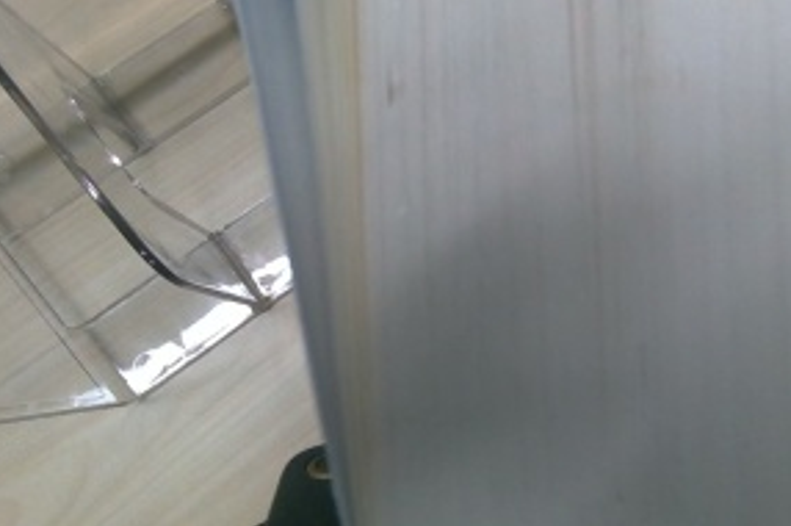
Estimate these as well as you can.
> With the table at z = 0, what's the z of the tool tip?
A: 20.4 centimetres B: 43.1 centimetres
A: 20.4 centimetres
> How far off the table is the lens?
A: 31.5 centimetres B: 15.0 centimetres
A: 31.5 centimetres
